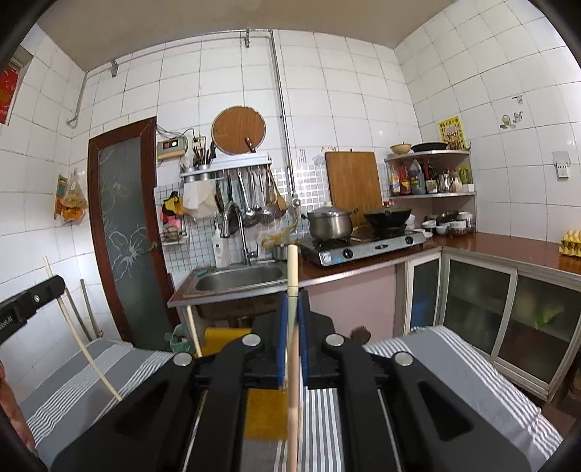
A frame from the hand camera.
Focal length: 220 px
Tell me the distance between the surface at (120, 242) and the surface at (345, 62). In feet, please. Best guess: 7.8 ft.
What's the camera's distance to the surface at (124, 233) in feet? 4.2 ft.
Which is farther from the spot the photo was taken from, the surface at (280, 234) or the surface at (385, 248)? I'd go with the surface at (280, 234).
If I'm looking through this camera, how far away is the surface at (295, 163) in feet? About 4.9 ft.
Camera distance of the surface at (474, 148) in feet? Close to 3.9 ft.
